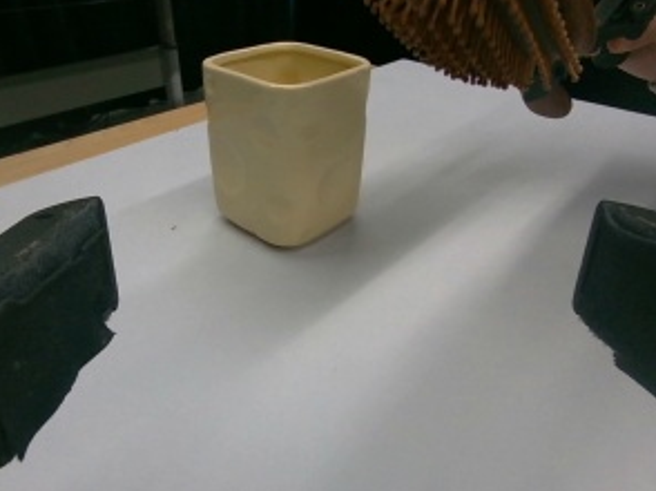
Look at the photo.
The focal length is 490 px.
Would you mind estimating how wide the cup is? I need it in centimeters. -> Something like 9.6 cm.
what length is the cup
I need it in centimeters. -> About 14.0 cm, I think.
